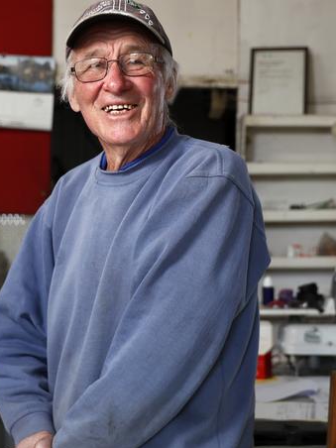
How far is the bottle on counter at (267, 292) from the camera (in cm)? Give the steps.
Edges: (268, 275), (268, 305)
Physical size ≈ 13.5 cm
Apparent size = 305 − 275 = 30 px
Focal length ≈ 780 px
Distance from the camera = focal length × physical size ÷ apparent size = 780 × 13.5 ÷ 30 = 351.0 cm
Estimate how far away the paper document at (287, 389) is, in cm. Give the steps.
Edges: (255, 394), (318, 384)
Physical size ≈ 21.1 cm
Apparent size = √((318 − 255)² + (394 − 384)²) = 64 px
Distance from the camera = focal length × physical size ÷ apparent size = 780 × 21.1 ÷ 64 = 257.2 cm
